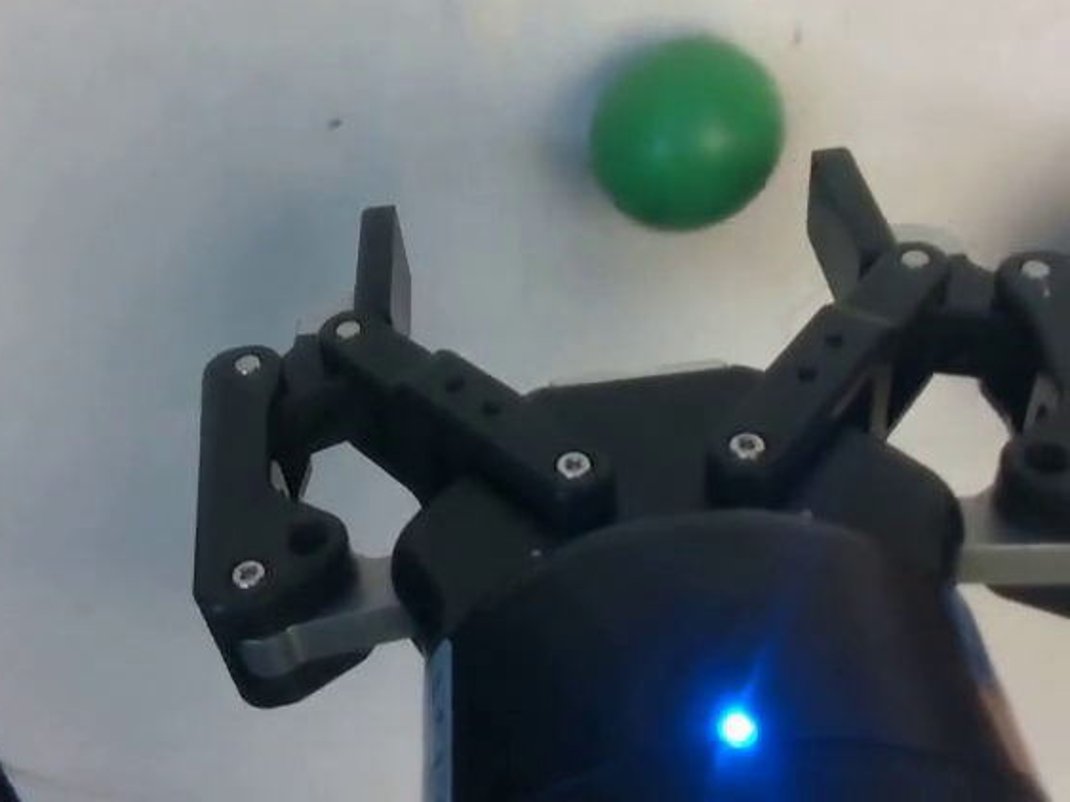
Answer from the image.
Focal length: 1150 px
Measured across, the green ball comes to 4 cm.
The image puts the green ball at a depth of 25 cm.
